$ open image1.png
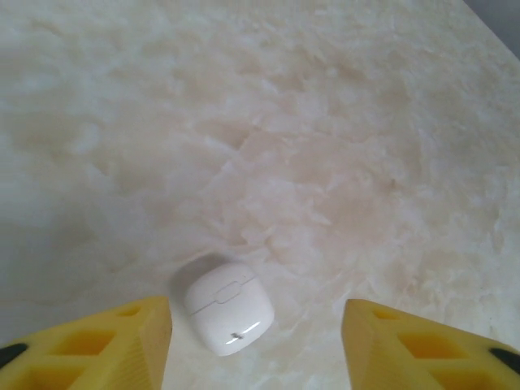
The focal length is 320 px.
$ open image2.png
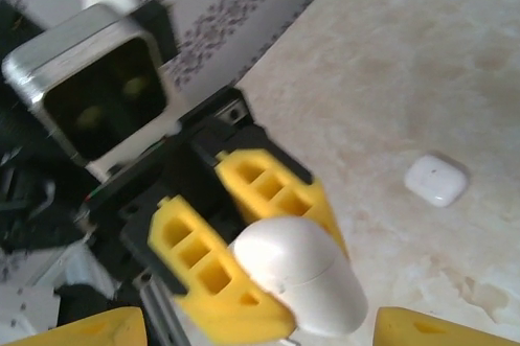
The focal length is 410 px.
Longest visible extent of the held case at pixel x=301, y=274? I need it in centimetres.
4.8 cm

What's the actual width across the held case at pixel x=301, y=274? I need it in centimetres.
2.7 cm

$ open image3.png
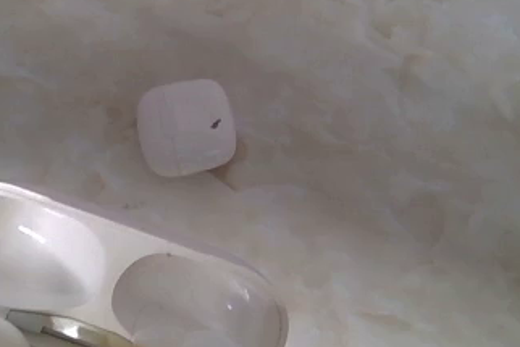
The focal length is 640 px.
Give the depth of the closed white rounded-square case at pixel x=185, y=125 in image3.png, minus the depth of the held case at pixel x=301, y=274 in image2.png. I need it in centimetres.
17.1 cm

